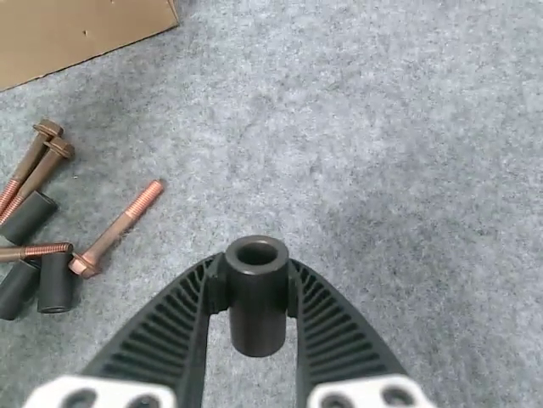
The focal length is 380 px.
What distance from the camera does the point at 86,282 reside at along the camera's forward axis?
241mm

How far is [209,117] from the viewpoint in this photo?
277 mm

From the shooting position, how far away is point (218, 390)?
0.693ft

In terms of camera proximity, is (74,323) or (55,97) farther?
(55,97)

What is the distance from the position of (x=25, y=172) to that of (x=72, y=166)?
3.0 centimetres

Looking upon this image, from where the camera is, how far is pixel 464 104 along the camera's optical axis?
25.9cm

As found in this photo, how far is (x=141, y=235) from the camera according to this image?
249 millimetres

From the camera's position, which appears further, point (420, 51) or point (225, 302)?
point (420, 51)

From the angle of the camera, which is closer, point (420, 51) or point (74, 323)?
point (74, 323)

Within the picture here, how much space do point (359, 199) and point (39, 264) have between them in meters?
0.206

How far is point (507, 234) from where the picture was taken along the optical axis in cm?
22.6

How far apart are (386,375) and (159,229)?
7.75 inches

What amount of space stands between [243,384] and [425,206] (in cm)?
15.0

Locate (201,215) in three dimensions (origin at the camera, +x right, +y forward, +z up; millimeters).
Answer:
(-51, 250, -7)

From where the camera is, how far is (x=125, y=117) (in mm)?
284

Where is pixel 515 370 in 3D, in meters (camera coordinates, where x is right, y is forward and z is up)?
(0.124, 0.200, -0.087)

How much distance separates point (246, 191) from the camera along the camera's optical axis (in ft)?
0.828
